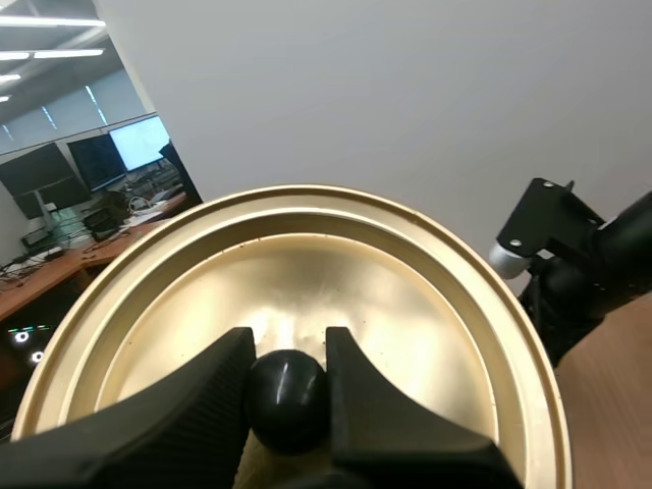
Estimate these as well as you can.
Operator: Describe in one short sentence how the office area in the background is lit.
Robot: It is lit by bright, long strip lights on the ceiling.
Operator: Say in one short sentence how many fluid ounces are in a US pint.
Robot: There are 16 US fluid ounces in a US pint.
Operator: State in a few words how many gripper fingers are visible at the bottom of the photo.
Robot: Two gripper fingers
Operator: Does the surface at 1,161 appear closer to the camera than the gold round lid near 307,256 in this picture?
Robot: No.
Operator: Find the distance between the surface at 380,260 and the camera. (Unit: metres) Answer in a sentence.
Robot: Its depth is about 0.158 m.
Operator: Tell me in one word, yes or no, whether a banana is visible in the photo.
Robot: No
